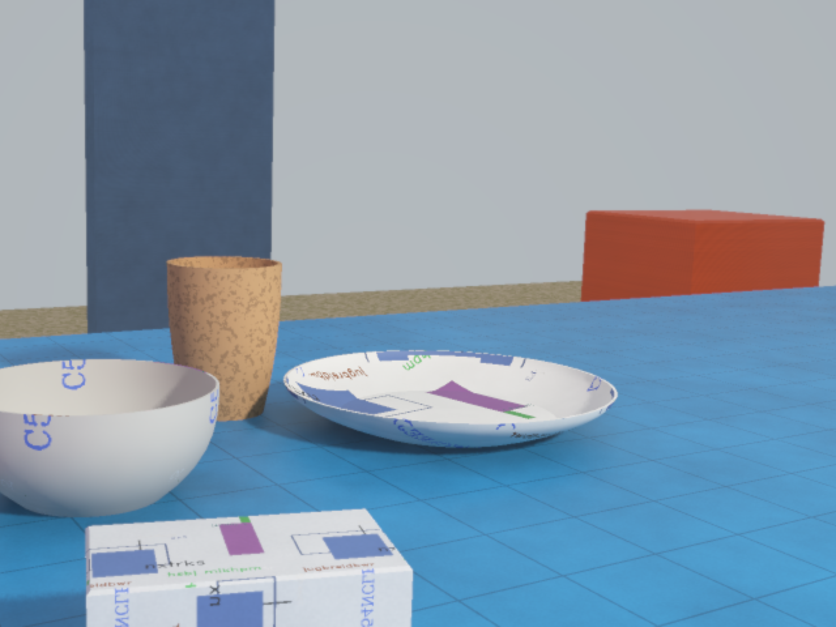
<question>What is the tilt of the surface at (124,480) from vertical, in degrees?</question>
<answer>29</answer>
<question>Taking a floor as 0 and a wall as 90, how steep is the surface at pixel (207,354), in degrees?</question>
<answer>83</answer>
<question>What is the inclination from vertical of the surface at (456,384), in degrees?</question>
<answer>69</answer>
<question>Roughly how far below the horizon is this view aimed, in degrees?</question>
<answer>9</answer>
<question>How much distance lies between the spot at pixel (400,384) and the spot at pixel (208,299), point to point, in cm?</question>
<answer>12</answer>
